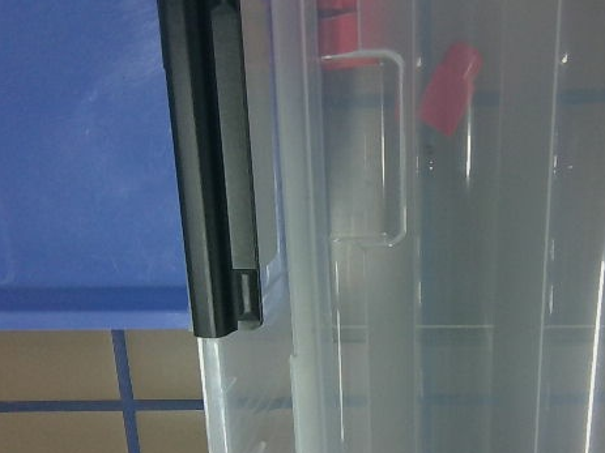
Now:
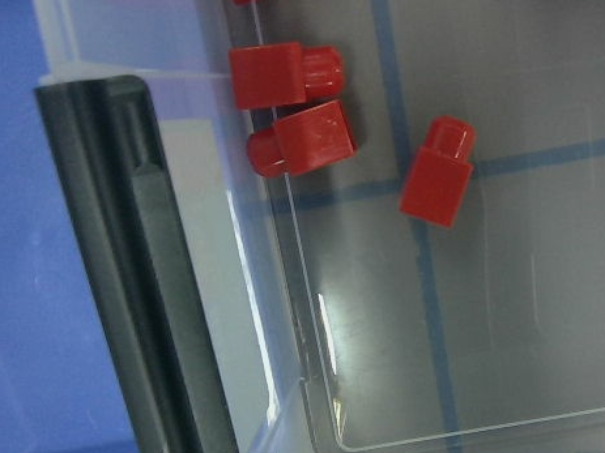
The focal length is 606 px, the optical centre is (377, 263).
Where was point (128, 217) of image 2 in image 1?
[205, 43]
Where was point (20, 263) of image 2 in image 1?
[76, 114]
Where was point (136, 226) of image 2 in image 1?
[209, 52]
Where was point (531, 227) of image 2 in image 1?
[518, 154]
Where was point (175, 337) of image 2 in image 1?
[224, 148]
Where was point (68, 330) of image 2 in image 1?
[108, 181]
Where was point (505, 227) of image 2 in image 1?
[496, 151]
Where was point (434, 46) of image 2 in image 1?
out of view
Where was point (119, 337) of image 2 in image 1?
[182, 137]
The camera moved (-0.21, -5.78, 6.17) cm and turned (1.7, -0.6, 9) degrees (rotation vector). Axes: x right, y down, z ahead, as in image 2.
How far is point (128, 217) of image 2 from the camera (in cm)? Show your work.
Match in image 1: (205, 43)
Lens distortion: small
Without the rotation = (205, 43) rotated by (-1.7, 0.6, -9) degrees = (183, 92)
Disparity in y = 92 - 217 = -125 px
Pixels from centre = 92 - 263 = -171 px
Depth = (focal length · move down - pixels from centre · move ahead) / disparity = (606 · (-5.78) - (-171) · 6.17) / (-125) = (-3502.68 - (-1055.07)) / (-125) = -2447.61 / (-125) = 19.6 cm
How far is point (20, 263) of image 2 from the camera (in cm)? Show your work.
Match in image 1: (76, 114)
Lens distortion: small
Without the rotation = (76, 114) rotated by (-1.7, 0.6, -9) degrees = (68, 181)
Disparity in y = 181 - 263 = -82 px
Pixels from centre = 181 - 263 = -82 px
Depth = (focal length · move down - pixels from centre · move ahead) / disparity = (606 · (-5.78) - (-82) · 6.17) / (-82) = (-3502.68 - (-505.94)) / (-82) = -2996.74 / (-82) = 36.5 cm
